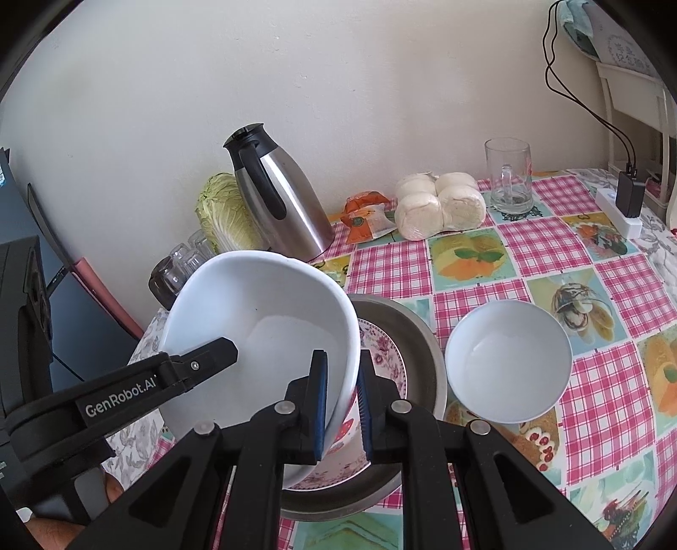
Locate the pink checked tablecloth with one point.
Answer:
[593,381]

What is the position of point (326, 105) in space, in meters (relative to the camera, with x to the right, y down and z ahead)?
(-0.023, -0.389, 0.445)

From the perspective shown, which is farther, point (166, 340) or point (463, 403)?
point (463, 403)

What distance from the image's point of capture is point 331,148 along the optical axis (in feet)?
1.684

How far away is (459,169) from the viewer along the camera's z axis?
1.616ft

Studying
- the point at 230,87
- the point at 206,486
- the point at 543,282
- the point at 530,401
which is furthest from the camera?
the point at 230,87

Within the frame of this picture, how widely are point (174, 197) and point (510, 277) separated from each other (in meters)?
0.856

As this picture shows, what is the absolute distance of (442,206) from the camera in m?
0.352

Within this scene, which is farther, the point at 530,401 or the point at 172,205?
the point at 172,205

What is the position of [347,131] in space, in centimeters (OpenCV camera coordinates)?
(2.2, -34.2, 48.0)

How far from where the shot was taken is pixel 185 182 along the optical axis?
61.1 centimetres

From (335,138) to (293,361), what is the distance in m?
0.507

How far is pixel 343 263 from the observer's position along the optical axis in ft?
1.438

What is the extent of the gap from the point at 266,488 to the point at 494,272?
0.340 meters

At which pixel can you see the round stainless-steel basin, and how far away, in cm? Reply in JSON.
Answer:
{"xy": [417, 360], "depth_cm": 20.3}

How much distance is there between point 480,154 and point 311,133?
0.378m

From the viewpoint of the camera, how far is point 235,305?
0.152 metres

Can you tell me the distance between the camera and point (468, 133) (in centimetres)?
42.8

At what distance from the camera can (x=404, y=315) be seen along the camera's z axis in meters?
0.237

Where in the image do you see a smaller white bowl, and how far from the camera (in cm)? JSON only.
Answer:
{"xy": [508, 360], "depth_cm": 19.3}

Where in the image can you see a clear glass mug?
(508, 178)
